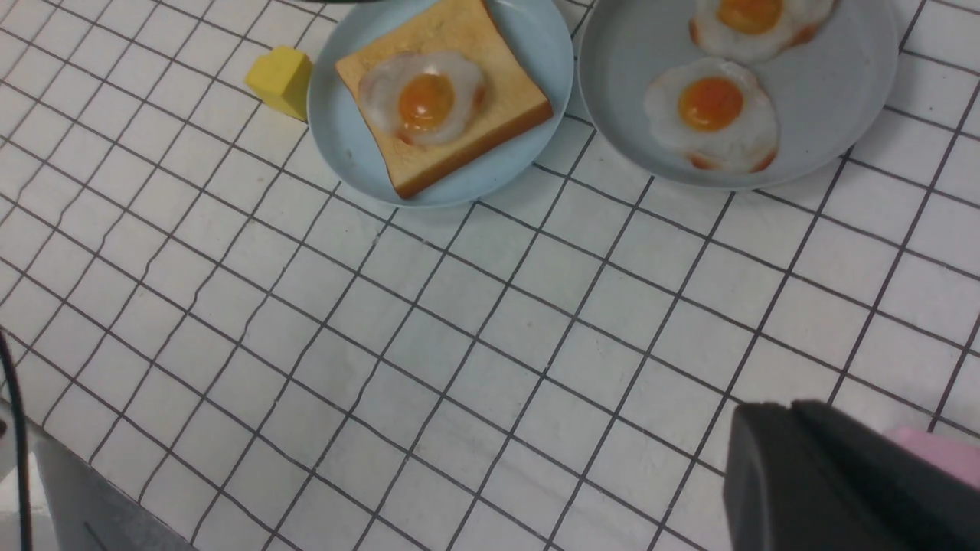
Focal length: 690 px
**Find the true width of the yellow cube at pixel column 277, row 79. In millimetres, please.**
I'd say 41 millimetres.

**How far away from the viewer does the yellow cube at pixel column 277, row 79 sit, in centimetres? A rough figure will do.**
About 48 centimetres.

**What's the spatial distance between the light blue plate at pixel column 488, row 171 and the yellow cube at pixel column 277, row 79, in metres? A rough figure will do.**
Best guess: 0.16 metres.

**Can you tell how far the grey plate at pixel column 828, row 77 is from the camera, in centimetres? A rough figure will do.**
Roughly 43 centimetres.

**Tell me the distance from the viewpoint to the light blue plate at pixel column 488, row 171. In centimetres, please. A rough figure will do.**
Maybe 46 centimetres.

